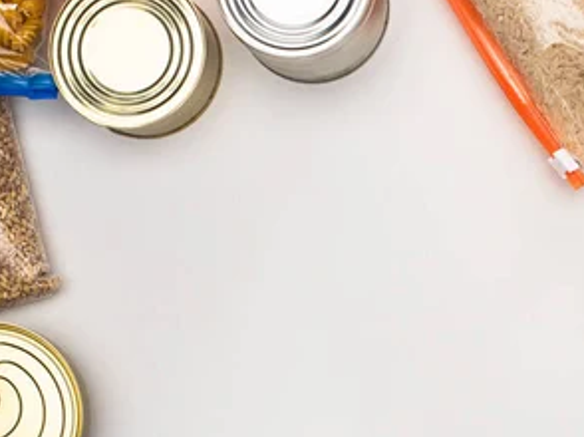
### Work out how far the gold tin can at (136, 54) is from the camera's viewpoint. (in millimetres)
789 mm.

